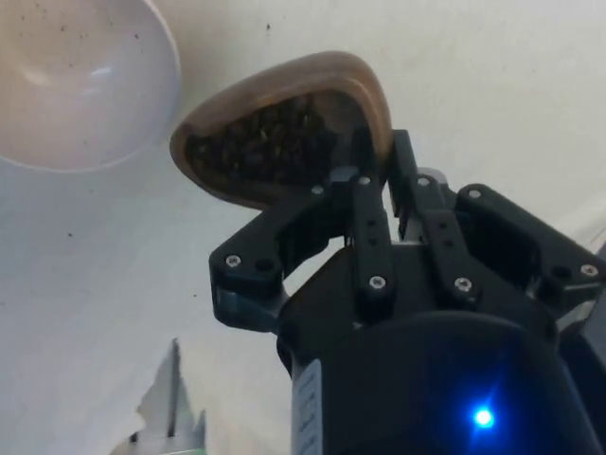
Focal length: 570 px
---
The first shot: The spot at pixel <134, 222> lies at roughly 0.430 m from the camera.
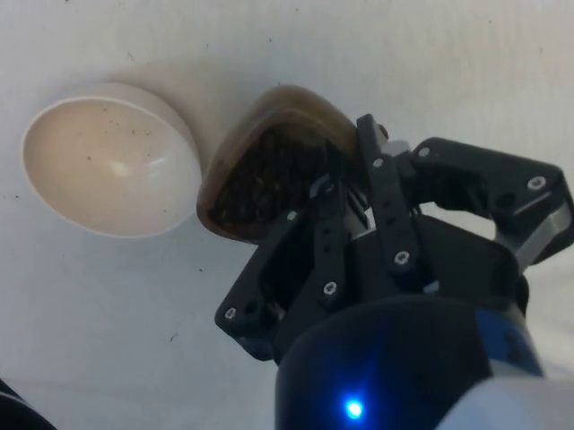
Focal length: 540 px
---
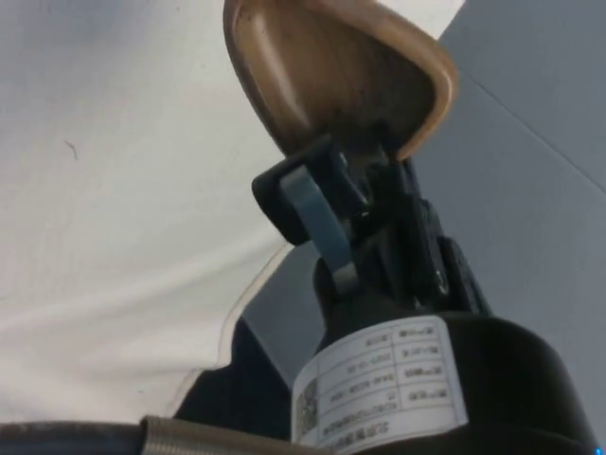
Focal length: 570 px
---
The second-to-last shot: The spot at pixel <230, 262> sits 0.507 m from the camera.
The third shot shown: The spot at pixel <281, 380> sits 1.509 m from the camera.
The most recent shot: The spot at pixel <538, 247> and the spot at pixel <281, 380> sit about 0.749 m from each other.
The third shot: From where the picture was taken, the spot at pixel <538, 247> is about 1.073 m away.
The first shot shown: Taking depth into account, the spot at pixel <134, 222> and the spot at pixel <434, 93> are 0.238 m apart.
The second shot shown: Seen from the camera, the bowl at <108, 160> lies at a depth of 0.420 m.
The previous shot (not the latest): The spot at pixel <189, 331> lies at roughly 0.580 m from the camera.
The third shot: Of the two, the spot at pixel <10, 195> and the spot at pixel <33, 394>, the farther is the spot at pixel <33, 394>.
